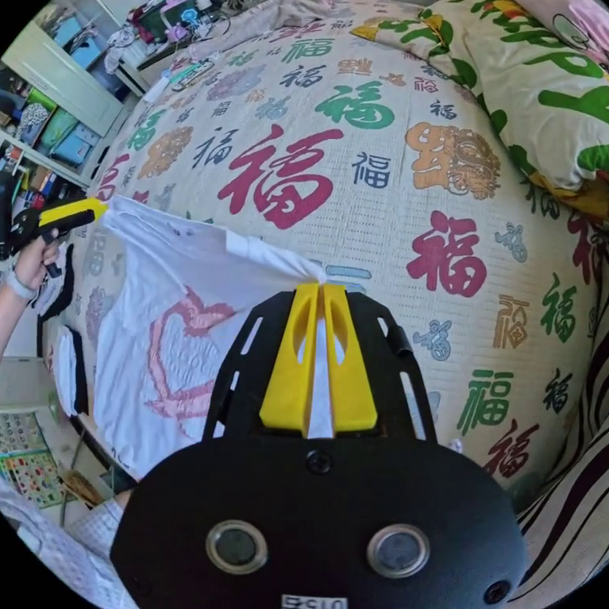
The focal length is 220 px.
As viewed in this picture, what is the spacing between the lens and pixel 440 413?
25.5 cm

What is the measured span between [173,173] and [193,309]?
318mm

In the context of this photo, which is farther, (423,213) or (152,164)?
(152,164)

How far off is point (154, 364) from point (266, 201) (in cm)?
36.2

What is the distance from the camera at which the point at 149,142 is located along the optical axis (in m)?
0.46

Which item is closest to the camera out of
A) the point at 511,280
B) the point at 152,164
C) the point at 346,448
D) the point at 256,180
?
the point at 346,448

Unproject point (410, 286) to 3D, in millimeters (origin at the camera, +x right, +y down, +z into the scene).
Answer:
(142, -24, 277)

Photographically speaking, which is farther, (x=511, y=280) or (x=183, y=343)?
(x=183, y=343)

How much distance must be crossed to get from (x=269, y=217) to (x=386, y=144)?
0.761 feet

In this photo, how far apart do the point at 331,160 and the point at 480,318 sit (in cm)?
33.1

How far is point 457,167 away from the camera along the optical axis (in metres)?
0.27

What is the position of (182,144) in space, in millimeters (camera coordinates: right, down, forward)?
(-304, -377, 409)

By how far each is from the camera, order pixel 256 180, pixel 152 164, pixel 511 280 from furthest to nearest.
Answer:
1. pixel 152 164
2. pixel 256 180
3. pixel 511 280

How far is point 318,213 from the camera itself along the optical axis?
1.014ft

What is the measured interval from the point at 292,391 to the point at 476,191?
0.39 m

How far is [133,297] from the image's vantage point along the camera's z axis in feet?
1.29

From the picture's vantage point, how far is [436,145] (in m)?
0.28

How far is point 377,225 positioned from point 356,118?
0.737ft

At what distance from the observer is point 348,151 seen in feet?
1.01

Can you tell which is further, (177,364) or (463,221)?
(177,364)

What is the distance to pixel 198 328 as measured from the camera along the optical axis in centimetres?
34.5

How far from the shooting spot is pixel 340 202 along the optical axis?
11.94 inches

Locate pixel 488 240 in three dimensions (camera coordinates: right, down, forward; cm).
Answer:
(27.3, -9.3, 25.3)
